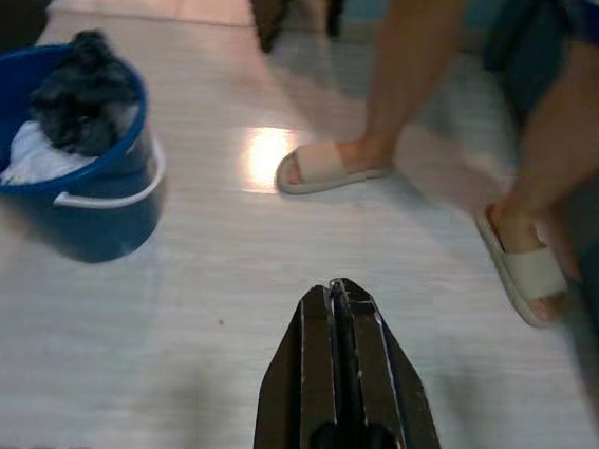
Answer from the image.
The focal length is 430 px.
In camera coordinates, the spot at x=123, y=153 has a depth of 599 mm.
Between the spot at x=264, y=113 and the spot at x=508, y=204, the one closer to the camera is the spot at x=508, y=204.
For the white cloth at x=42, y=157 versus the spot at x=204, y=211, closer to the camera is the white cloth at x=42, y=157.
